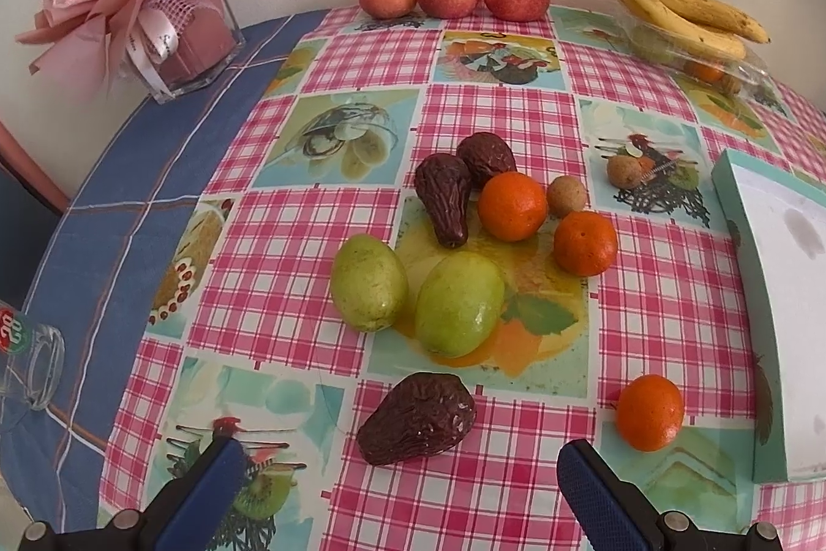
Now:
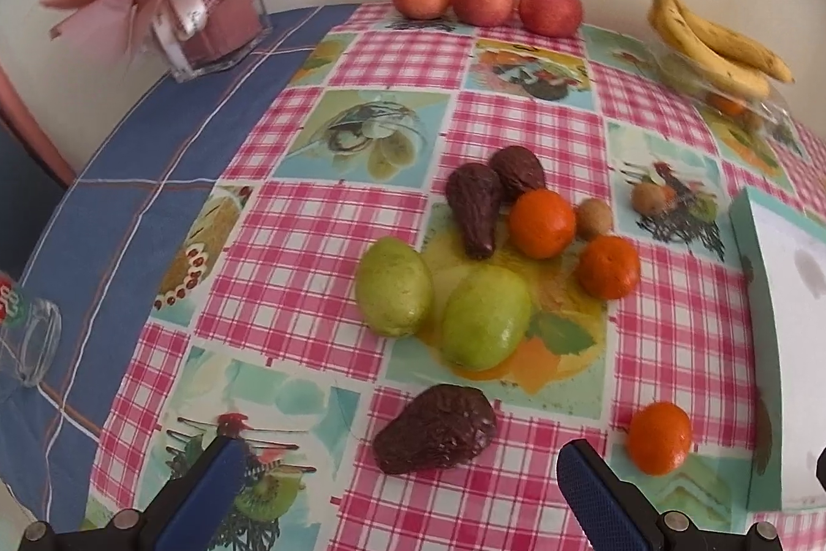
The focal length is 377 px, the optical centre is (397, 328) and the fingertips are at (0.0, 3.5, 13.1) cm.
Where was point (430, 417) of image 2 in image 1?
[407, 405]
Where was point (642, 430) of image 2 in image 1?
[630, 405]
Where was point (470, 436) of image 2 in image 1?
[447, 421]
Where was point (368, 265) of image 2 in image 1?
[339, 263]
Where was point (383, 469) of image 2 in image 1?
[368, 460]
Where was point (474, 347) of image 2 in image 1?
[447, 334]
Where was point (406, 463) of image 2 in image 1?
[388, 453]
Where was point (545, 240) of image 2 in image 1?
[514, 222]
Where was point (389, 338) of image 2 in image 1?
[368, 332]
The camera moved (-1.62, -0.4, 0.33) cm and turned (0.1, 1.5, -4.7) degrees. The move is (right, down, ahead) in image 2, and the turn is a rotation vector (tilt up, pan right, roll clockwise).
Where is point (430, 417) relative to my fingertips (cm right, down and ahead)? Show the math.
Same point in image 1: (407, 405)
Lens distortion: small
Without the rotation = (407, 405) rotated by (-0.1, -1.5, 4.7) degrees = (391, 406)
Shift in x = 391 - 430 = -39 px
Pixels from centre = 391 - 397 = -6 px
Depth = (focal length × move right - pixels from centre × move ahead) / shift = (377 × (-1.62) - (-6) × 0.33) / (-39) = (-610.74 - (-1.98)) / (-39) = -608.76 / (-39) = 15.6 cm
Right of the camera = (x - centre x) × depth / focal length = (430 - 397) × 15.6 / 377 = 1.4 cm
Down from the camera = (y - centre y) × depth / focal length = (417 - 328) × 15.6 / 377 = 3.7 cm
Offset = (right, down, depth) - fingertips = (1.4, 3.7, 15.6) - (0.0, 3.5, 13.1) = (1.4, 0.2, 2.5) cm
Would closing now pinch that exact spot? no
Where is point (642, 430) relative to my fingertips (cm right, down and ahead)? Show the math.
Same point in image 1: (630, 405)
Lens distortion: too large to triangulate
Estimated depth ≈ 14.3 cm
Right of the camera ≈ 11.3 cm
Down from the camera ≈ 4.7 cm
Offset = (right, down, depth) - fingertips = (11.3, 4.7, 14.3) - (0.0, 3.5, 13.1) = (11.3, 1.2, 1.2) cm
Would closing now pinch that exact spot? no
